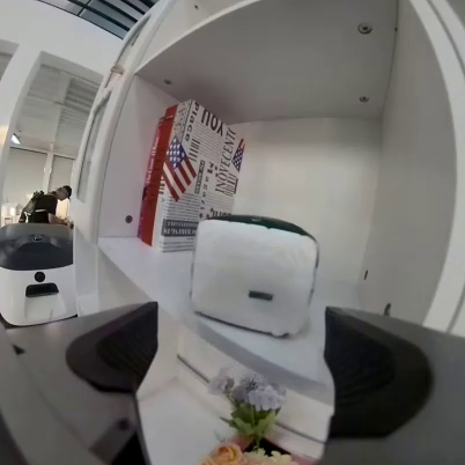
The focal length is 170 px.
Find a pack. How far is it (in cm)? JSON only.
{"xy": [256, 273], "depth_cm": 11.5}
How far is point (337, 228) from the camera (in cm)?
28.5
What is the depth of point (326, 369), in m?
0.088
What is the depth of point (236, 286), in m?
0.118
